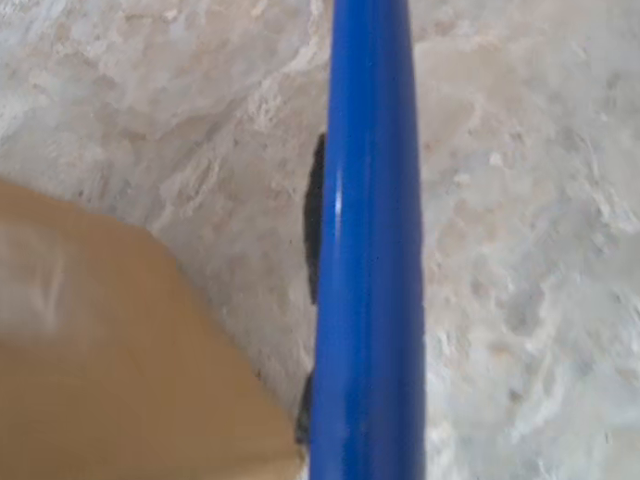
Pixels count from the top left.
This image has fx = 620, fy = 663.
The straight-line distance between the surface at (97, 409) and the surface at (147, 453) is 17 mm.
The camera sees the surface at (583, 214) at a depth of 239 mm.
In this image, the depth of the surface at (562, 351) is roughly 233 mm.
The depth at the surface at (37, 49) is 372 mm.
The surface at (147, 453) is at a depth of 170 mm.
